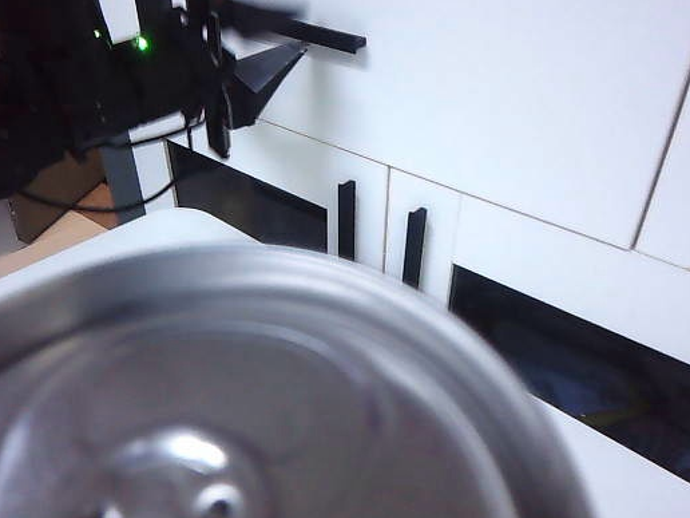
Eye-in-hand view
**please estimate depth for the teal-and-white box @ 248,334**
I can't tell, because I don't see any teal-and-white box.

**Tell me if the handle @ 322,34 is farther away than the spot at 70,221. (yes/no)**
No.

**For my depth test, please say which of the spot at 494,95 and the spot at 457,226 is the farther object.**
The spot at 457,226 is more distant.

